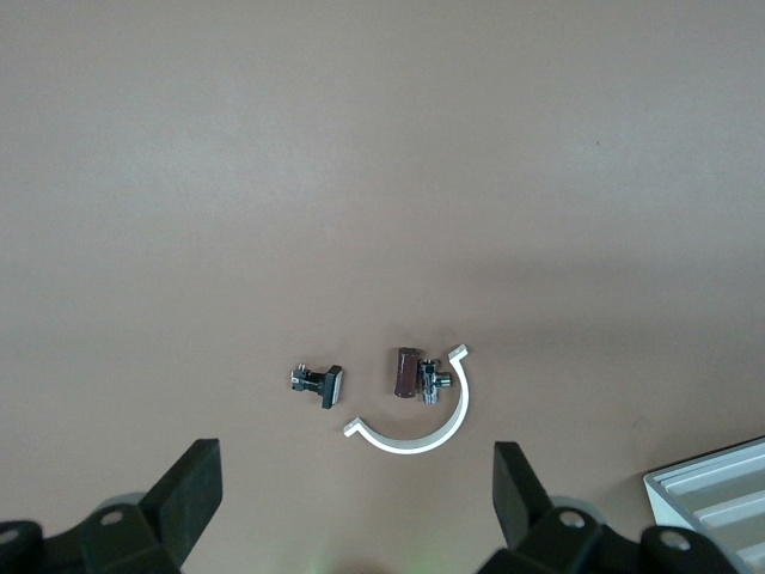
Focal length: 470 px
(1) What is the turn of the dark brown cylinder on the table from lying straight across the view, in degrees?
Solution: 86
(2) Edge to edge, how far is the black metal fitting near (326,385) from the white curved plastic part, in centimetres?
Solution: 3.7
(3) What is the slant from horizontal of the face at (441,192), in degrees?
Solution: 0
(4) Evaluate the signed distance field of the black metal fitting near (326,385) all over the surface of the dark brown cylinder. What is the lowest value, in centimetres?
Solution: 7.1
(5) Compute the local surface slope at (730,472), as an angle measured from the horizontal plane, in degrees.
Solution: 8
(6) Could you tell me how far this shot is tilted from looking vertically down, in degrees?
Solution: 10
